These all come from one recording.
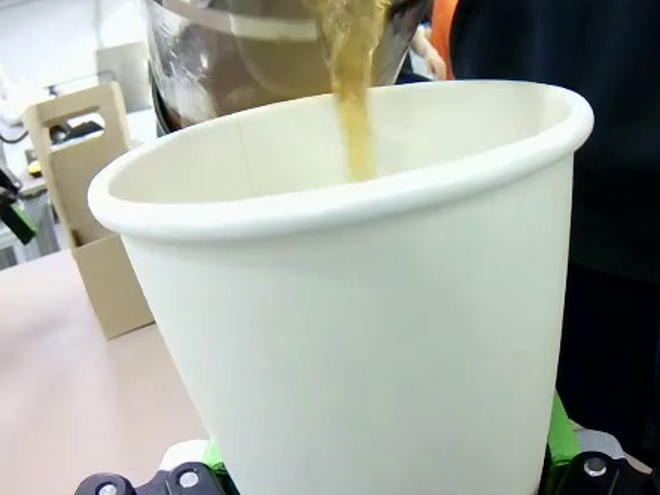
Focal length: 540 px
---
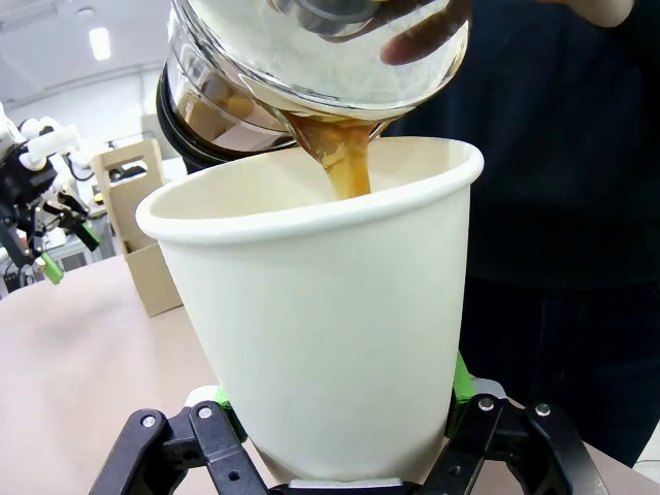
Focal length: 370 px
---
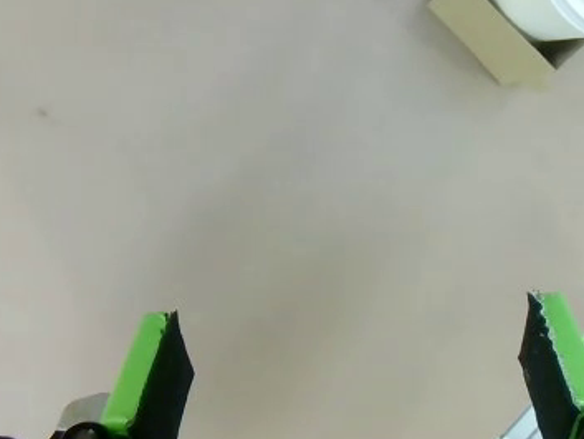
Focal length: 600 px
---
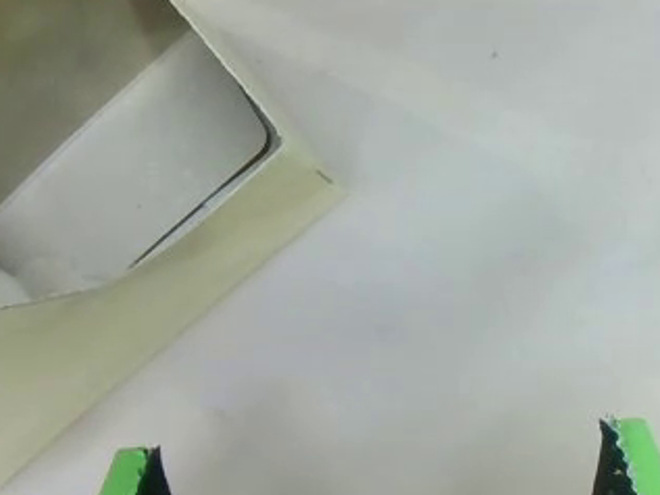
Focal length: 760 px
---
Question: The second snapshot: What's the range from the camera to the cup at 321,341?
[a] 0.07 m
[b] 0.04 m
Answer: a

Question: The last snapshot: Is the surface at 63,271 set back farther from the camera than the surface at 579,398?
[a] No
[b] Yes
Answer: b

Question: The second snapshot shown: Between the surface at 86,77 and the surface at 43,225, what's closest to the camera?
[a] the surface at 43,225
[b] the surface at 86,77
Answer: a

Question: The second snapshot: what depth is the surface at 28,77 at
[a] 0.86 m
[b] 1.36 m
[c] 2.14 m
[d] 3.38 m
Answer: d

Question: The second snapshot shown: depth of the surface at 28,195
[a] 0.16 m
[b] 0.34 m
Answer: b

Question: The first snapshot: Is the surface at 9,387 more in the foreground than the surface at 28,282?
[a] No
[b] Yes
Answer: b

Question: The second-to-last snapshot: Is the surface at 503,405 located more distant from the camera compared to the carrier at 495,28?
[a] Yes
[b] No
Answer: a

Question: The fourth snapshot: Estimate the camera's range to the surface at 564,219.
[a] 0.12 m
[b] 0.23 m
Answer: b

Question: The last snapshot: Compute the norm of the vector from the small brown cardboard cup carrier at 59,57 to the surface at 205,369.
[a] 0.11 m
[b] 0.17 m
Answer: a

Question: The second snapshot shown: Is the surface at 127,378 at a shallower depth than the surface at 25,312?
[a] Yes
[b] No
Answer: a

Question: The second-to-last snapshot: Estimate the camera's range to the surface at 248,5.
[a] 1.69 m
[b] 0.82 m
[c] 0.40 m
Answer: c

